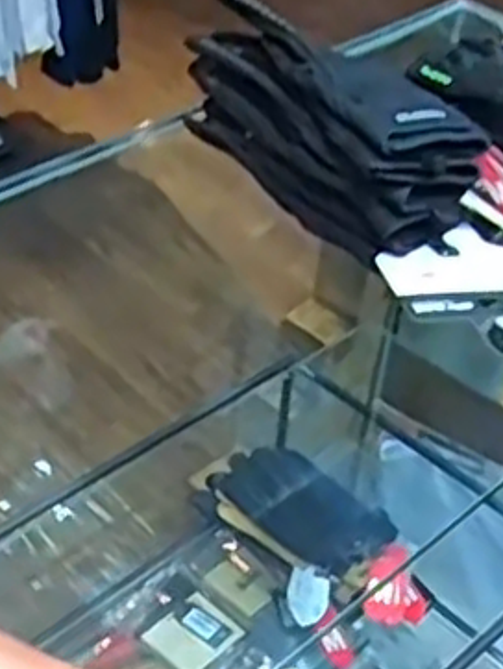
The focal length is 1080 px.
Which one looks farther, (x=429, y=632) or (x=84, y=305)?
(x=84, y=305)

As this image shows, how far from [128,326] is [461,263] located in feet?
5.959

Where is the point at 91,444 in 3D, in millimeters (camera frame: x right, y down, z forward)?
(-327, 225, 2201)

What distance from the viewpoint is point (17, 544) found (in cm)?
114.4

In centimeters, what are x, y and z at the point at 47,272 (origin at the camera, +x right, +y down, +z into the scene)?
(-47.8, -14.3, 255.6)

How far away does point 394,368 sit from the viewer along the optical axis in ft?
4.088

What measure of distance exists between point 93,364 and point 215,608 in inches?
49.10

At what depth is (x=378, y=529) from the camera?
1.018 m

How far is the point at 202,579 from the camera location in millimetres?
1153

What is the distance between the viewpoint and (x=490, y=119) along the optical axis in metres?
0.749

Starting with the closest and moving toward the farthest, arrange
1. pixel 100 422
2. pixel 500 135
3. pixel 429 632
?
pixel 500 135, pixel 429 632, pixel 100 422

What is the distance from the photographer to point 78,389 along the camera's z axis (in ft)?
7.345

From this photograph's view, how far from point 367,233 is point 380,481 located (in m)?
0.661

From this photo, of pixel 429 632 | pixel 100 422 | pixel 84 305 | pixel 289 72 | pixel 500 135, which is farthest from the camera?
pixel 84 305

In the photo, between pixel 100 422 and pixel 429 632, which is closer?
pixel 429 632

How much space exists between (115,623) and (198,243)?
1652mm

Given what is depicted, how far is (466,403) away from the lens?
47.03 inches

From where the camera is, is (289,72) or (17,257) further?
(17,257)

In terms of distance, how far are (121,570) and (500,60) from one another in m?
0.668

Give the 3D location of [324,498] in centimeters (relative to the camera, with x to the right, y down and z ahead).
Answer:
(7.1, 15.8, 103.7)

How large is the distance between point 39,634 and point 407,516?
45.0 cm

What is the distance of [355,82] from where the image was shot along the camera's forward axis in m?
0.676

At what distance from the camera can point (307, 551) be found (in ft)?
3.310
